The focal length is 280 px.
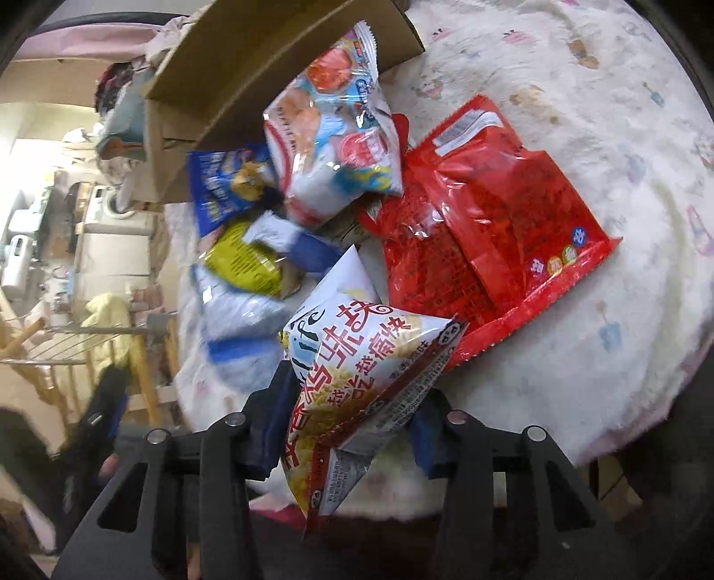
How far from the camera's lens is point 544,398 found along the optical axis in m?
0.088

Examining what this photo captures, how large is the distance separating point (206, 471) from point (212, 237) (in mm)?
203

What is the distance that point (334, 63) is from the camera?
10.6 centimetres

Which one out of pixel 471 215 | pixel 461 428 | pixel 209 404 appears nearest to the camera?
pixel 461 428

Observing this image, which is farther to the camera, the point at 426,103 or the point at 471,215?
the point at 426,103

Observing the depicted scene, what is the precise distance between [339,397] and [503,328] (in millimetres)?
69

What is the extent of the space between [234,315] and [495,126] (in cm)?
17.8

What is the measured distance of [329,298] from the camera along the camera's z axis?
0.329 ft

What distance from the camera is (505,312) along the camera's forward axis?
0.097 meters

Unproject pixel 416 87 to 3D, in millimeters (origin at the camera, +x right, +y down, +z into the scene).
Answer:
(49, -148, 148)

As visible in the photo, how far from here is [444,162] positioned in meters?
0.107

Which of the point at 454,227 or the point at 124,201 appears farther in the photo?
the point at 124,201

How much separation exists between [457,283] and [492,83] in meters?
0.130

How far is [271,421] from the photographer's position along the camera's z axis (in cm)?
7.9

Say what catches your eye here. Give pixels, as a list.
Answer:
- bed (640, 223)

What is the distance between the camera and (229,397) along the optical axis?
0.858ft

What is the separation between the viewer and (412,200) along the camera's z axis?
117mm

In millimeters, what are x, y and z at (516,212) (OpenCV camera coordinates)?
(70, -35, 94)
